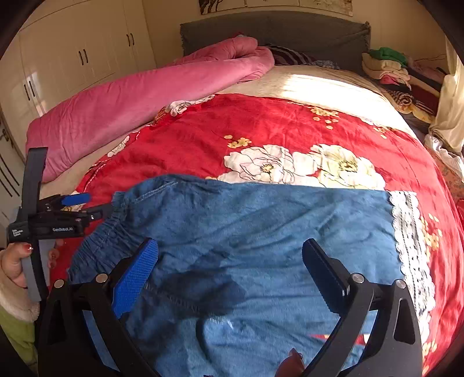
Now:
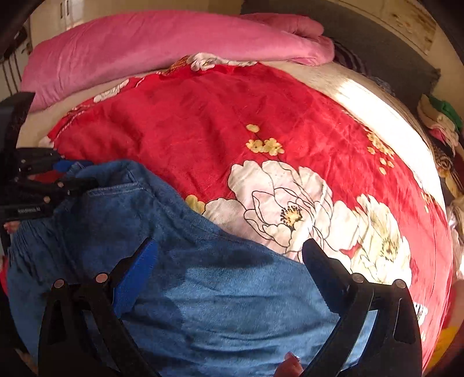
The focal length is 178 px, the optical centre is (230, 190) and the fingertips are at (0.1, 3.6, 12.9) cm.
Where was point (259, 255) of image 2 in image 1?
[254, 186]
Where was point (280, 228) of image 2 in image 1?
[262, 175]
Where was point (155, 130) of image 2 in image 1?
[170, 156]
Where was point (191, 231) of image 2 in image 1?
[214, 187]
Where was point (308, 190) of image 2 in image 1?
[273, 154]
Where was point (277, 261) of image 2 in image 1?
[265, 186]
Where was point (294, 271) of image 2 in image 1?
[277, 187]
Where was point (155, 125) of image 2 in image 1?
[168, 154]
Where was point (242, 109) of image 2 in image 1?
[217, 129]
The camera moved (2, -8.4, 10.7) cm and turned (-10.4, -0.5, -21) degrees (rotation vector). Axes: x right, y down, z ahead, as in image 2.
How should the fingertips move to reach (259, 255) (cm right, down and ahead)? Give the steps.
In image 1: (254, 186)
Lens distortion: small
With the camera's turn undone = (254, 186) rotated by (10.4, 0.5, 21) degrees = (262, 163)
Disparity in y = 163 - 255 = -92 px
Pixels from centre = 163 - 190 = -27 px
Depth = (focal length * move down - pixels from centre * move ahead) / disparity = (178 * (-8.4) - (-27) * 10.7) / (-92) = (-1495.2 - (-288.9)) / (-92) = -1206.3 / (-92) = 13.1 cm
Right of the camera ≈ 2.3 cm
Down from the camera ≈ 5.1 cm
Offset = (right, down, depth) - fingertips = (2.3, 5.1, 13.1) - (0.1, 3.6, 12.9) = (2.2, 1.5, 0.2) cm
Between the fingers? maybe
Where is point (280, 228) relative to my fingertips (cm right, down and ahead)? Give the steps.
In image 1: (262, 175)
Lens distortion: small
With the camera's turn undone = (262, 175) rotated by (10.4, 0.5, 21) degrees = (274, 156)
Disparity in y = 156 - 228 = -72 px
Pixels from centre = 156 - 190 = -34 px
Depth = (focal length * move down - pixels from centre * move ahead) / disparity = (178 * (-8.4) - (-34) * 10.7) / (-72) = (-1495.2 - (-363.8)) / (-72) = -1131.4 / (-72) = 15.7 cm
Right of the camera ≈ 4.6 cm
Down from the camera ≈ 3.5 cm
Offset = (right, down, depth) - fingertips = (4.6, 3.5, 15.7) - (0.1, 3.6, 12.9) = (4.5, -0.1, 2.8) cm
Between the fingers? no
